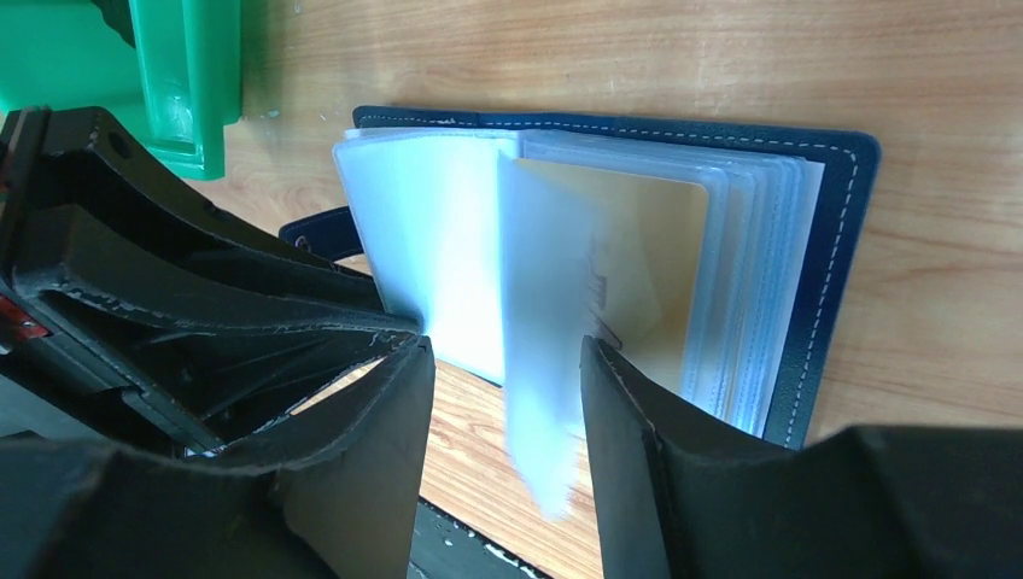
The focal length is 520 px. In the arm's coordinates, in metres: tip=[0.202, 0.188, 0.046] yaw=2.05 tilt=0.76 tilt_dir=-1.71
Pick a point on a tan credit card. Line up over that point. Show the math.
Tan credit card: at (658, 259)
Going straight down, the gripper lands at: (533, 316)
Gap right in the picture ≈ 0.039 m
Gap up in the picture ≈ 0.030 m
Picture right, in the arm's axes = (cos(yaw), sin(yaw)) = (cos(2.05), sin(2.05)) = (-0.461, 0.887)
Picture up, in the arm's axes = (-sin(yaw), cos(yaw)) = (-0.887, -0.461)
Move = gap right × picture right + gap up × picture up = 0.039 × (-0.461, 0.887) + 0.030 × (-0.887, -0.461) = (-0.045, 0.021) m
Target = tip + move = (0.202, 0.188) + (-0.045, 0.021) = (0.157, 0.209) m
Distance to move = √((-0.045)² + 0.021²) = 0.050 m
Already lined up (within 0.02 m)? 0.050 ≥ 0.02, so no
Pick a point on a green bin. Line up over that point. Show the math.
Green bin: at (181, 72)
Going straight down, the gripper lands at: (533, 316)
Gap right in the picture ≈ -0.148 m
Gap up in the picture ≈ 0.070 m
Picture right, in the arm's axes = (cos(yaw), sin(yaw)) = (cos(2.05), sin(2.05)) = (-0.461, 0.887)
Picture up, in the arm's axes = (-sin(yaw), cos(yaw)) = (-0.887, -0.461)
Move = gap right × picture right + gap up × picture up = -0.148 × (-0.461, 0.887) + 0.070 × (-0.887, -0.461) = (0.006, -0.164) m
Target = tip + move = (0.202, 0.188) + (0.006, -0.164) = (0.208, 0.024) m
Distance to move = √(0.006² + (-0.164)²) = 0.164 m
Already lined up (within 0.02 m)? 0.164 ≥ 0.02, so no
